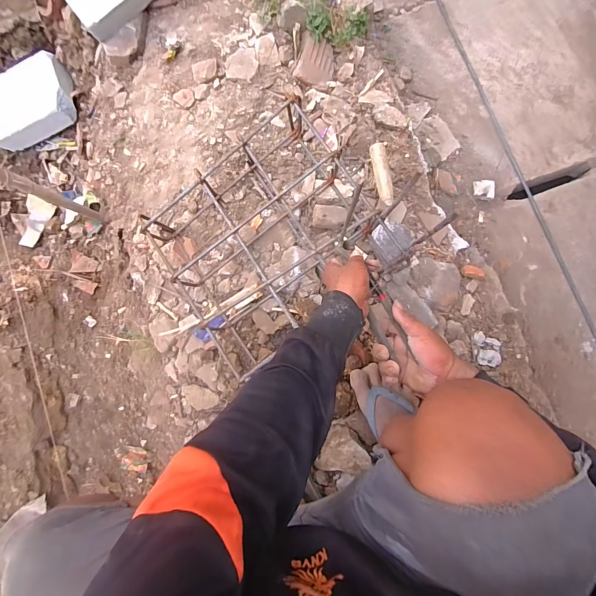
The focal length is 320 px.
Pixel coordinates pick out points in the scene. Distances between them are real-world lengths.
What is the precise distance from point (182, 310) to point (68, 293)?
53.2 centimetres

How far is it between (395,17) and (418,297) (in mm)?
856

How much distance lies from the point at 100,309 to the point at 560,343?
130.1 cm

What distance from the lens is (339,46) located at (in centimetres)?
80.1

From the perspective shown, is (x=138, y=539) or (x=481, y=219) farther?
(x=481, y=219)

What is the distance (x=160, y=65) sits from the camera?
804 mm

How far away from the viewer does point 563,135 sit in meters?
0.847

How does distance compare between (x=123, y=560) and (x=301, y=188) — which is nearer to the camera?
(x=123, y=560)

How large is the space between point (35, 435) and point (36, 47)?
1213 millimetres

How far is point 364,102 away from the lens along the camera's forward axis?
0.785 metres

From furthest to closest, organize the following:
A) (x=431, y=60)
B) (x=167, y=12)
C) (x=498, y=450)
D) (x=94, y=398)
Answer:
1. (x=94, y=398)
2. (x=431, y=60)
3. (x=167, y=12)
4. (x=498, y=450)

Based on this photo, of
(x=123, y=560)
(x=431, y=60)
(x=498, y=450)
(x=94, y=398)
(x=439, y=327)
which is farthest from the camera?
(x=94, y=398)

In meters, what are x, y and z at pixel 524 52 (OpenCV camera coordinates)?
(0.617, -0.671, 0.882)

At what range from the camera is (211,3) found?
81.0cm

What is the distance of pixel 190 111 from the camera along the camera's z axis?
77.6cm

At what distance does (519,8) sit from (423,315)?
93.3 cm

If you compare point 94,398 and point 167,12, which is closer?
point 167,12

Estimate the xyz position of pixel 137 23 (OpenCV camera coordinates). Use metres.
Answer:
(-0.405, -0.695, 0.817)

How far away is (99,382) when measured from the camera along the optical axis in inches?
39.78

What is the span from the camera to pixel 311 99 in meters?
0.775

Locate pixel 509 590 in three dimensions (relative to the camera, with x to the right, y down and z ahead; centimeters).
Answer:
(12.0, 16.6, 18.4)

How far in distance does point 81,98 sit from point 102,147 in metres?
0.362

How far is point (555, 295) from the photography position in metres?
0.810
